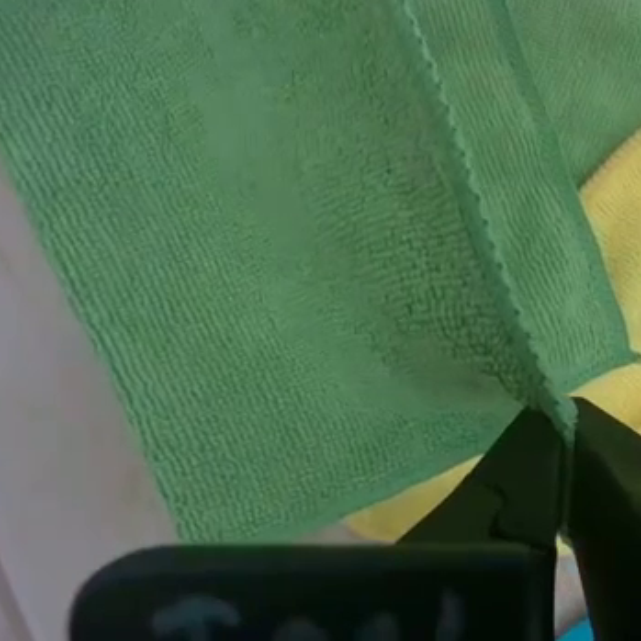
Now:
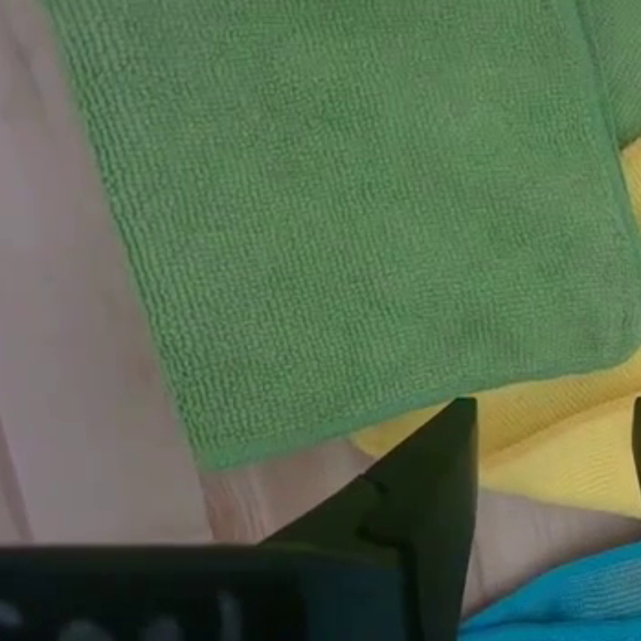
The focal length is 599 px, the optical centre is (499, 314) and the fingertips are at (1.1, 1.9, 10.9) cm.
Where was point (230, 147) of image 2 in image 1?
[194, 238]
